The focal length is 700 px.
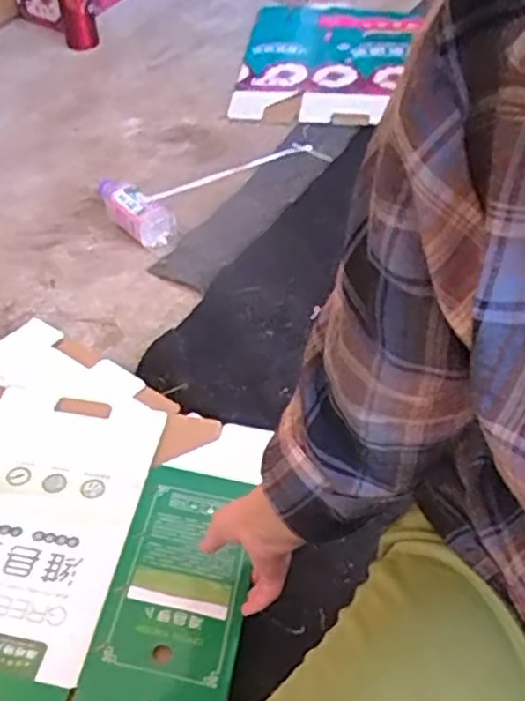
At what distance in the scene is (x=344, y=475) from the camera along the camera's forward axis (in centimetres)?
43.3

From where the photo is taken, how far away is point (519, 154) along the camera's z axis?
0.708 feet

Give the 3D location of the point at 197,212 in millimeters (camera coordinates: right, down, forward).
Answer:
(-107, -217, 1188)

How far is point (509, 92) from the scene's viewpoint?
217 millimetres

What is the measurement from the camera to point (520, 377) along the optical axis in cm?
24.9

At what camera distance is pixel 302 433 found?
45.3 centimetres

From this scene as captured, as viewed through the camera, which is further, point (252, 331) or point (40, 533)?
point (252, 331)

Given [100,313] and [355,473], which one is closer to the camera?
[355,473]

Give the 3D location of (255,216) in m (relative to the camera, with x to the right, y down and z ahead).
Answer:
(-0.013, -0.209, 1.186)

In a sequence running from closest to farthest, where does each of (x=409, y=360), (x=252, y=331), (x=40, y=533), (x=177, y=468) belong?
(x=409, y=360) < (x=40, y=533) < (x=177, y=468) < (x=252, y=331)

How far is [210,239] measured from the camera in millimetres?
1148

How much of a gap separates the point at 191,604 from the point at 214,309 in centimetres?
47.6

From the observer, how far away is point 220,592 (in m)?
0.68

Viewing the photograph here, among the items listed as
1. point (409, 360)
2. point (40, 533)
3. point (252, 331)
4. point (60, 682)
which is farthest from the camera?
point (252, 331)

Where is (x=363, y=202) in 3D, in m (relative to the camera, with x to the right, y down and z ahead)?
(0.045, -0.064, 0.331)

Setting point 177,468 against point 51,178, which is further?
point 51,178

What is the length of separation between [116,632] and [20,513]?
184mm

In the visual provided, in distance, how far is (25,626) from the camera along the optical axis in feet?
2.07

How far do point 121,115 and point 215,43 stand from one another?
377mm

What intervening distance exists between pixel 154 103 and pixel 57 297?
1.940 feet

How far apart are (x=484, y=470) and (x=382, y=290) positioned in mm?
152

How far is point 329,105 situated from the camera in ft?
4.74

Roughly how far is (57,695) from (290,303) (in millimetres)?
627
